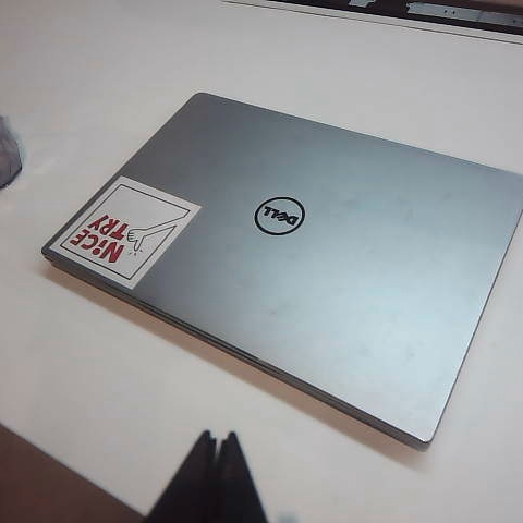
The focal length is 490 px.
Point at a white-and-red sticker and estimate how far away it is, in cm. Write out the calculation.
Location: (125, 229)
Edge pixels: (91, 268), (158, 190)
Size in pixels = √((158 − 91)² + (268 − 190)²) = 103 px
Physical size ≈ 8.9 cm
Distance from the camera = focal length × physical size / size in pixels = 490 × 8.9 / 103 = 42.3 cm
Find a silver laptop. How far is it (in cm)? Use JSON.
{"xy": [331, 255], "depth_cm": 36.4}
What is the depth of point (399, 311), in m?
0.330
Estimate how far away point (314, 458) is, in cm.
30.0
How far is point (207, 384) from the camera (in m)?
0.337
